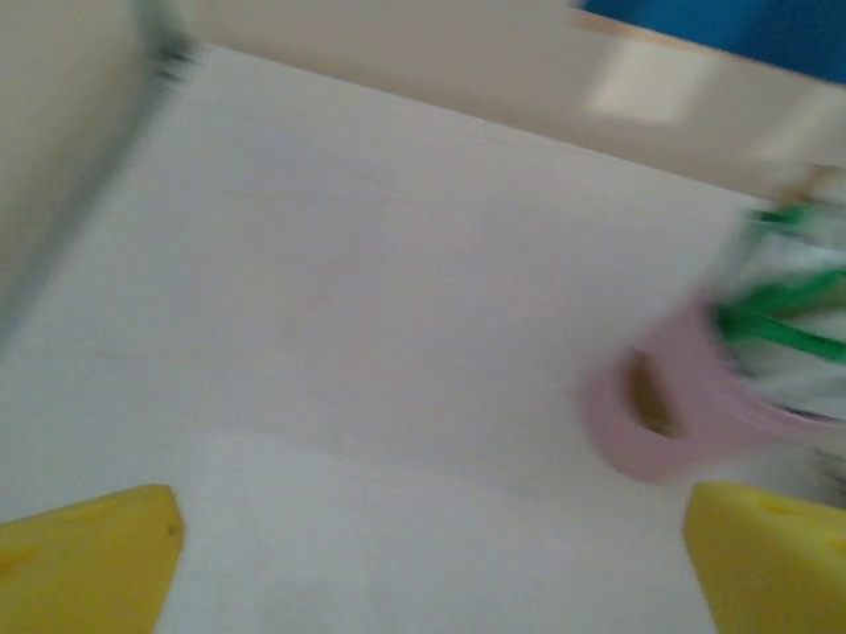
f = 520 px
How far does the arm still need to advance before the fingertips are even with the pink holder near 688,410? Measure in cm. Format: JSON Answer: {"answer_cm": 18.2}
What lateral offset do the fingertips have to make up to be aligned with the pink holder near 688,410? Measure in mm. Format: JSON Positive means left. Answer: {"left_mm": -153}
